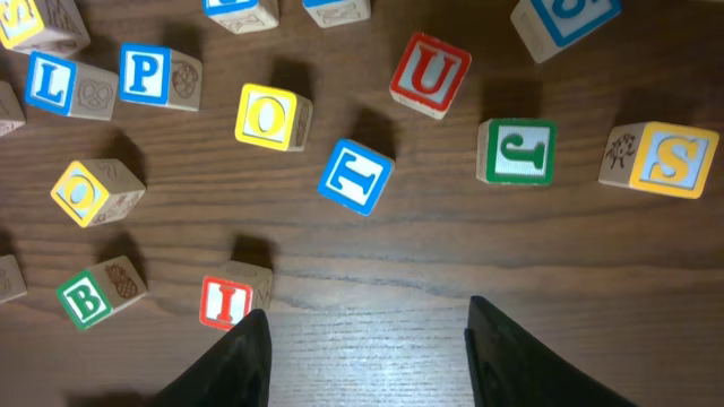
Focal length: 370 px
If the robot grabbed the block at pixel 660,153 when it meant to grab the blue-framed cube at pixel 358,171, did it err to the left or right? Right
If the arms must not cross, with one working from the image's left and the other from its right, which object goes to the right arm, the block at pixel 660,153 or the blue-framed cube at pixel 358,171? The block
